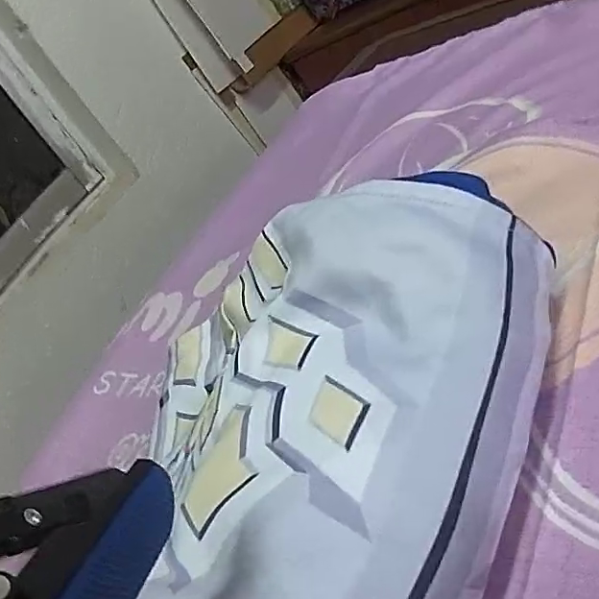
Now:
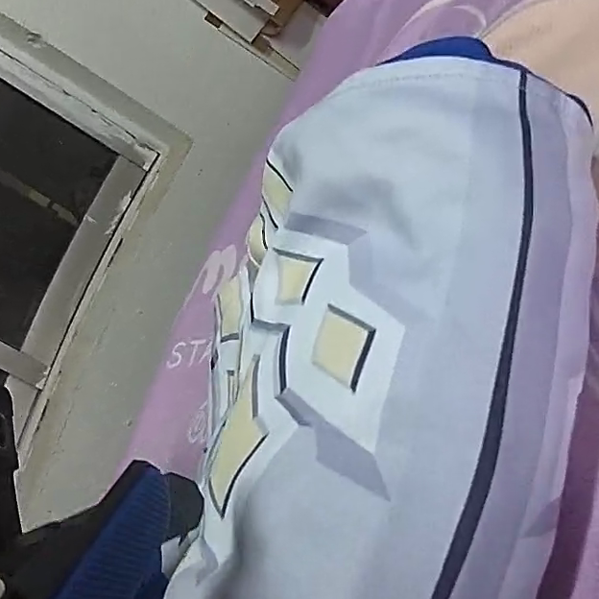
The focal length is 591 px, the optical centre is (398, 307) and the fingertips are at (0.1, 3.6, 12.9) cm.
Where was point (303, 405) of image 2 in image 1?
[298, 455]
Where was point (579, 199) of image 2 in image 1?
[540, 329]
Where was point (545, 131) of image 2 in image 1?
[524, 270]
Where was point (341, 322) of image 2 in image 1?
[337, 392]
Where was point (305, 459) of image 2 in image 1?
[299, 499]
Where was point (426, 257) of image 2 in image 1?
[417, 354]
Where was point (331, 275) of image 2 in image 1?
[328, 351]
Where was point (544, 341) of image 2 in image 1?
[502, 438]
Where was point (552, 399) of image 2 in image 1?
[500, 485]
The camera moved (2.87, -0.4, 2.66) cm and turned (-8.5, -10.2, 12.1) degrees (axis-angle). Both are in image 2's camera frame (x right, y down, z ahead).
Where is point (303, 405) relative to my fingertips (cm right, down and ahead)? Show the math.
In image 1: (298, 455)
Lens distortion: small
Corrected for the turn = (298, 455) rotated by (8.5, 10.2, -12.1) degrees = (428, 370)
Shift in x = 428 − 303 = 125 px
Pixels from centre = 428 − 398 = 30 px
Depth = (focal length × move right − pixels from centre × move ahead) ÷ shift = (591 × 2.87 − 30 × 2.66) ÷ 125 = (1696.17 − 79.8) ÷ 125 = 1616.37 ÷ 125 = 12.9 cm
Right of the camera = (x − centre x) × depth ÷ focal length = (303 − 398) × 12.9 ÷ 591 = -2.1 cm
Down from the camera = (y − centre y) × depth ÷ focal length = (405 − 307) × 12.9 ÷ 591 = 2.1 cm
Offset = (right, down, depth) − fingertips = (-2.1, 2.1, 12.9) − (0.1, 3.6, 12.9) = (-2.2, -1.5, 0.0) cm
Is that point where the fingertips would close? maybe
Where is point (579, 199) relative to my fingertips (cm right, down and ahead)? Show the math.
In image 1: (540, 329)
Lens distortion: small
Corrected for the turn = (540, 329) rotated by (8.5, 10.2, -12.1) degrees = (651, 196)
Shift in x = 651 − 579 = 72 px
Pixels from centre = 651 − 398 = 253 px
Depth = (focal length × move right − pixels from centre × move ahead) ÷ shift = (591 × 2.87 − 253 × 2.66) ÷ 72 = (1696.17 − 672.98) ÷ 72 = 1023.19 ÷ 72 = 14.2 cm
Right of the camera ≈ 4.6 cm
Down from the camera ≈ -2.7 cm
Offset = (right, down, depth) − fingertips = (4.6, -2.7, 14.2) − (0.1, 3.6, 12.9) = (4.5, -6.3, 1.3) cm
Is that point where the fingertips would close? no
